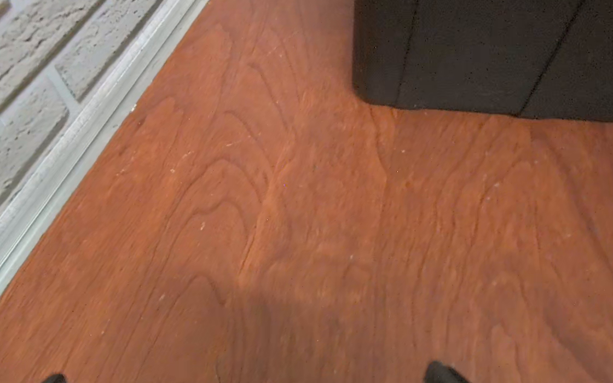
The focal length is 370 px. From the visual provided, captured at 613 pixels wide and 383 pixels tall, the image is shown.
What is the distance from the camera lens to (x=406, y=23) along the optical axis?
0.205m

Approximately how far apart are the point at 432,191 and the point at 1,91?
1.014 ft

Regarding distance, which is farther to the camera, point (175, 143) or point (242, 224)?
point (175, 143)

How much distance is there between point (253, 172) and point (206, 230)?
0.161 ft

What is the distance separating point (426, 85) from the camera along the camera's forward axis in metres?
0.242

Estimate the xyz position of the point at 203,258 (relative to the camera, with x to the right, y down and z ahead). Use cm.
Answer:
(-6.3, 3.8, 21.6)

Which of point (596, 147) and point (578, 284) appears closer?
point (578, 284)

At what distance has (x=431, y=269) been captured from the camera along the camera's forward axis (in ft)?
0.679

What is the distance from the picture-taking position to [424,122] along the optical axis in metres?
0.262

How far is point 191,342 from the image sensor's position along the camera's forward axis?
19.0cm

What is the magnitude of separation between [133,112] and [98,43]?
4.03 inches

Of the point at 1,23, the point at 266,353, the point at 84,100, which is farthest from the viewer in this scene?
the point at 84,100

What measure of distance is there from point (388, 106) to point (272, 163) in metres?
0.092

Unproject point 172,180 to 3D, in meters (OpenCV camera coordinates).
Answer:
(-0.095, -0.007, 0.246)

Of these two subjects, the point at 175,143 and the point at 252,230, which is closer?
the point at 252,230

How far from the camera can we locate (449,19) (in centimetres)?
19.8

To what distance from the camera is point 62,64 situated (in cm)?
28.9

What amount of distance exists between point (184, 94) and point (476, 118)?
0.217 meters

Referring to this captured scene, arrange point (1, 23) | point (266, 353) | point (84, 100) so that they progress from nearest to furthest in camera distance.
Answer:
point (266, 353) < point (1, 23) < point (84, 100)

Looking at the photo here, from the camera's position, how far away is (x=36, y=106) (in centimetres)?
27.4

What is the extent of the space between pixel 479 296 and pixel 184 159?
0.194m

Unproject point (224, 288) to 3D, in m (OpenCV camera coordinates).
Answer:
(-0.048, 0.051, 0.205)

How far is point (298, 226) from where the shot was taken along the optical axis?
223 mm
